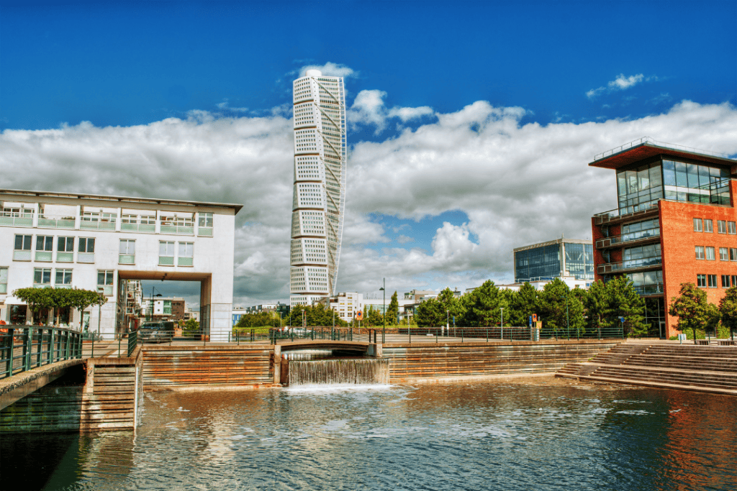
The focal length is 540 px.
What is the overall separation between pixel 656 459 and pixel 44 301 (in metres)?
41.7

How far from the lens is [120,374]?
2027 centimetres

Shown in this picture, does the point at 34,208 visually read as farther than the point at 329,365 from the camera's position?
Yes

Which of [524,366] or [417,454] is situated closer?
[417,454]

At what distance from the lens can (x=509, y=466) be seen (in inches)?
687

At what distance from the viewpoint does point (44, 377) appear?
46.5 ft

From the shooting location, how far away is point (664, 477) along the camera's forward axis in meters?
16.1

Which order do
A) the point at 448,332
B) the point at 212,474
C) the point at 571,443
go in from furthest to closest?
1. the point at 448,332
2. the point at 571,443
3. the point at 212,474

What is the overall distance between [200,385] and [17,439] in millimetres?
13902

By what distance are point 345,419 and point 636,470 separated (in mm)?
12659

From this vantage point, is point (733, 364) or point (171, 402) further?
point (733, 364)

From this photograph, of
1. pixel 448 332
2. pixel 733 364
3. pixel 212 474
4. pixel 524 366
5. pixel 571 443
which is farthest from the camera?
pixel 448 332

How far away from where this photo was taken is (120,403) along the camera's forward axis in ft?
67.3

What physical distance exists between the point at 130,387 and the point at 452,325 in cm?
5939

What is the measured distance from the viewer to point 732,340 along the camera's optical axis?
147ft

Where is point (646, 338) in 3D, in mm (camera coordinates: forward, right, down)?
(57281, 29754, 9931)

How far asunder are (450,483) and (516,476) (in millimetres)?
2177

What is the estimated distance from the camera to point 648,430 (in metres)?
22.5

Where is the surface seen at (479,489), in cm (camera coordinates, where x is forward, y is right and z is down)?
(1523, 316, 694)

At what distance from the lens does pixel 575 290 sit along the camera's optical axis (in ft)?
214

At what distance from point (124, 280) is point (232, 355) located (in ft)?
108

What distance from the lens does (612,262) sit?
6675 cm

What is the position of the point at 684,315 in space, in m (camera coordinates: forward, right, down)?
(55.09, 32.54, 7.26)
